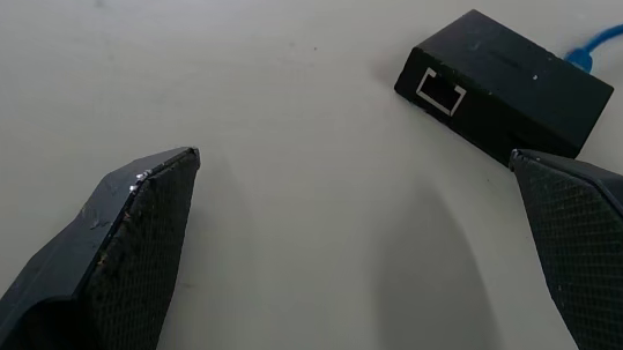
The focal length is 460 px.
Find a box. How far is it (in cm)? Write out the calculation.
Location: (503, 88)
Edge pixels: (416, 46), (585, 141)
Size in pixels = sqrt((585 - 416)**2 + (141 - 46)**2) = 194 px
Real size ~ 5.6 cm
Distance = focal length * real size / size in pixels = 460 * 5.6 / 194 = 13.3 cm
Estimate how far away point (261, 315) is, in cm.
9.2
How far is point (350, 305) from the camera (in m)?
0.098
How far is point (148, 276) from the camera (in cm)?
7.4
